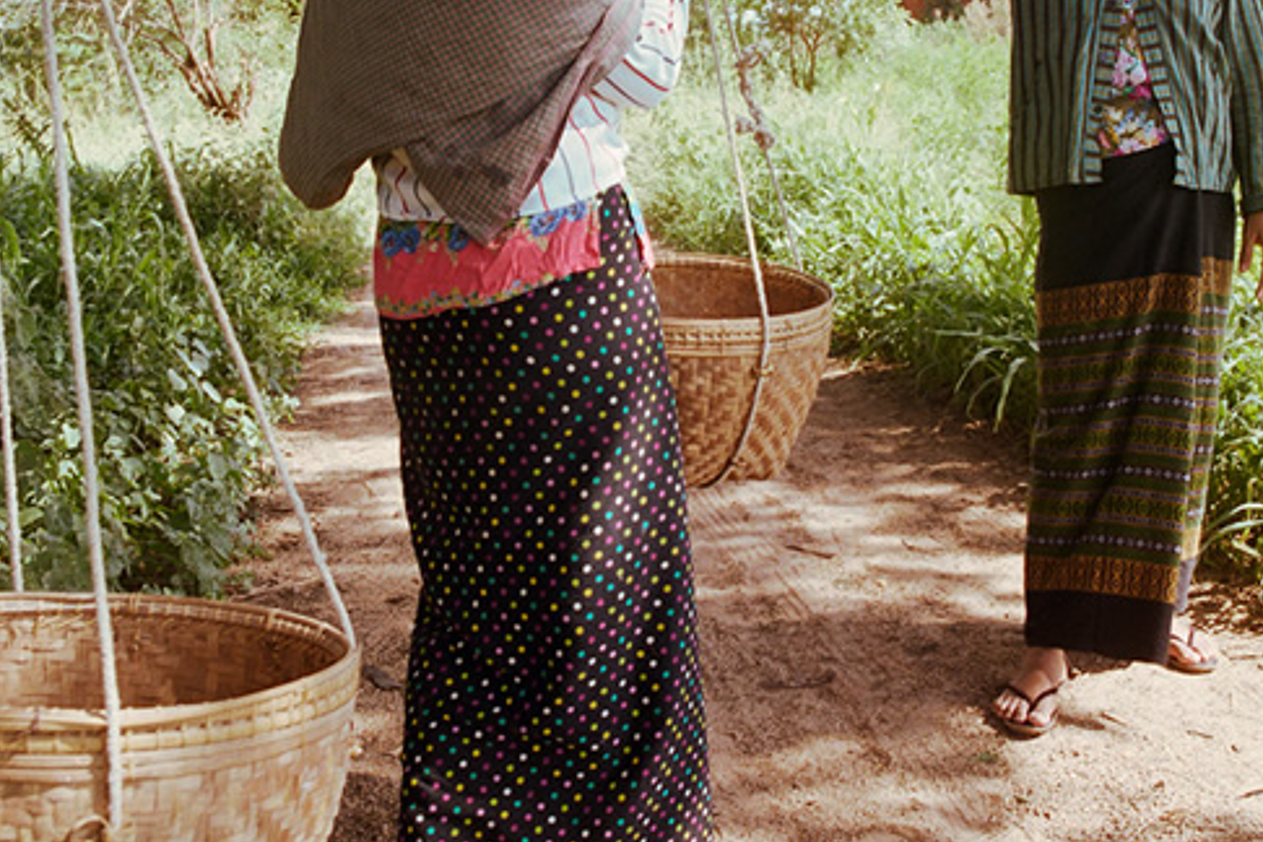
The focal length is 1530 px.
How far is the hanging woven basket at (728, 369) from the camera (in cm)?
250.2
